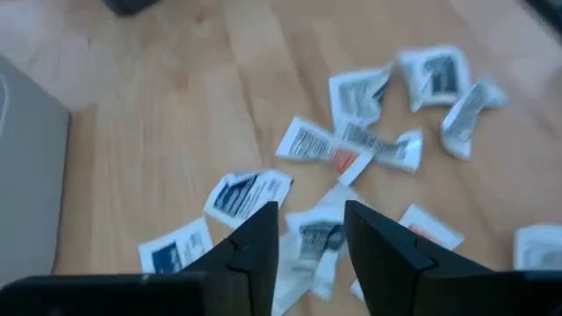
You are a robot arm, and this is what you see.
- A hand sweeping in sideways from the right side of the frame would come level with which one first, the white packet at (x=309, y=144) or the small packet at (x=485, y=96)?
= the small packet
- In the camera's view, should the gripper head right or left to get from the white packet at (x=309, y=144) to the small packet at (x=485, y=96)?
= right
